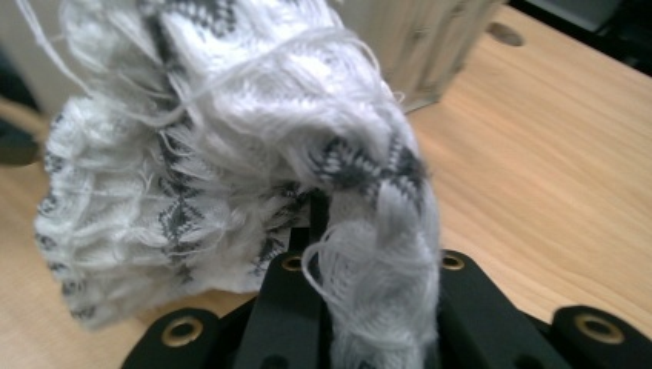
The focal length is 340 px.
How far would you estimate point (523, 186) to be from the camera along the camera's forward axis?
23.5cm

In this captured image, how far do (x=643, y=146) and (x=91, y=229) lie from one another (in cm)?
41.3

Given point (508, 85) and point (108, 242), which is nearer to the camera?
point (108, 242)

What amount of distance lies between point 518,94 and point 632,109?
0.138 metres

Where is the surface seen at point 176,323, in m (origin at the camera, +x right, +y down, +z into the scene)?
(-0.028, 0.026, 0.063)

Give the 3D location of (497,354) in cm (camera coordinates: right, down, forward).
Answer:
(2.7, 2.6, 5.1)

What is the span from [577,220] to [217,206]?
246 mm

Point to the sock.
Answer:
[231, 131]

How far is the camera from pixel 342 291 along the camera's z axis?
0.064 meters

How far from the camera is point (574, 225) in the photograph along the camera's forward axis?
0.224m

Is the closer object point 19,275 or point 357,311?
point 357,311

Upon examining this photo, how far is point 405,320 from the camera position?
60 millimetres

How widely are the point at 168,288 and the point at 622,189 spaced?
1.055 feet

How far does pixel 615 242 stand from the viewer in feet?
0.733

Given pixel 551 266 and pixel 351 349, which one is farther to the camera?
pixel 551 266

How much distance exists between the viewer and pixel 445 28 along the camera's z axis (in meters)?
0.191

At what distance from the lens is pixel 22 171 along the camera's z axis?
0.160m

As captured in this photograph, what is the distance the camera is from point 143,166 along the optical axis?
0.080m
